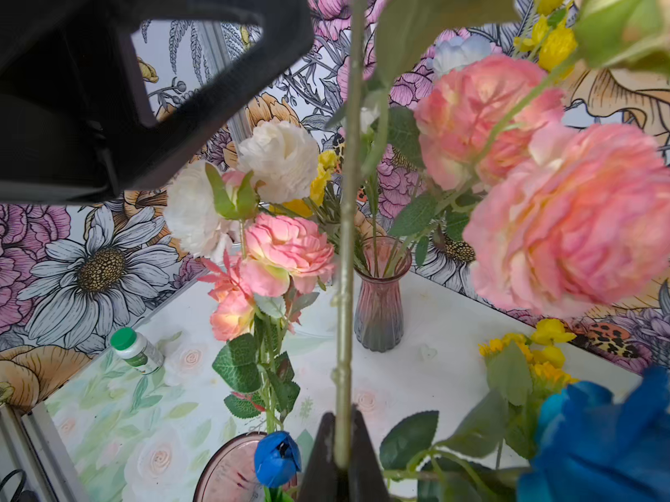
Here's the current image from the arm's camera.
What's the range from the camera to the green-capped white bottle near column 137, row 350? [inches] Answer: 20.9 in
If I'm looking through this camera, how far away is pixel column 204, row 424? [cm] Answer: 50.3 cm
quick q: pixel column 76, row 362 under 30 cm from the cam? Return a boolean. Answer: False
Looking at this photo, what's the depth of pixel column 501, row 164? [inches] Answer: 5.5 in
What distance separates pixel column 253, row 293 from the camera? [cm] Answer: 19.5 cm
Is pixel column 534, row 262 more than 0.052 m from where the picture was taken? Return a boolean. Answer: True
